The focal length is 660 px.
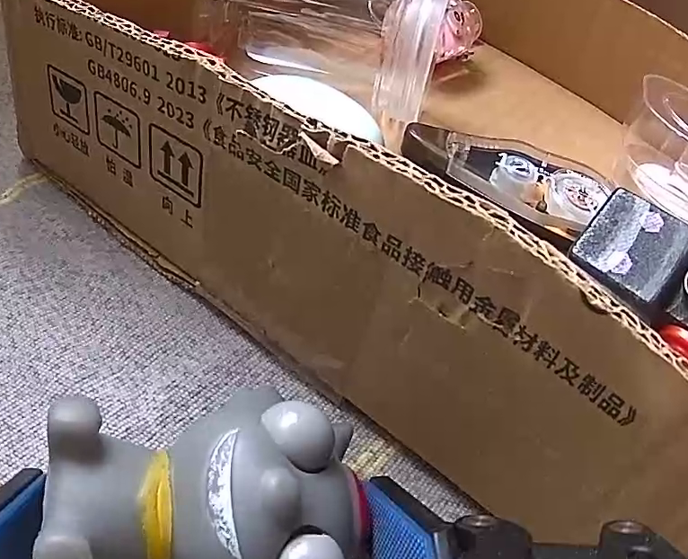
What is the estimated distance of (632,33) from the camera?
0.298 m

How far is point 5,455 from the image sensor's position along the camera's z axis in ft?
0.489

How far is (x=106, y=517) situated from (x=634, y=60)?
0.314 m

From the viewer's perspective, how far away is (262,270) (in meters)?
0.168

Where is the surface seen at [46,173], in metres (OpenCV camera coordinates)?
(-0.103, -0.039, 0.217)

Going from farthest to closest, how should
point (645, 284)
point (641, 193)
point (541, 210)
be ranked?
point (641, 193), point (541, 210), point (645, 284)

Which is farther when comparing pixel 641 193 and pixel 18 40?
pixel 641 193

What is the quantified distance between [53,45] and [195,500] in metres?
0.138

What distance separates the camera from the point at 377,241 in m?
0.139

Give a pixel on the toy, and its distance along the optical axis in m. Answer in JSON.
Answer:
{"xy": [205, 524], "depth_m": 0.105}

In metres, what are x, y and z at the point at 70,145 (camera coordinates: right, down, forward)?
(-0.085, -0.044, 0.197)

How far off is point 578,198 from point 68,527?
19.3 cm

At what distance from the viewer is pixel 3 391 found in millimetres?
161

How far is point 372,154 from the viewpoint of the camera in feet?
0.429

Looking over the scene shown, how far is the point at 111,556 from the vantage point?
0.103 m

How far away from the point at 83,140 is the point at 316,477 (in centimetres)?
13.0

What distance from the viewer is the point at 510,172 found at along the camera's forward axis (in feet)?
0.746

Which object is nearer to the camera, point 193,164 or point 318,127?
point 318,127
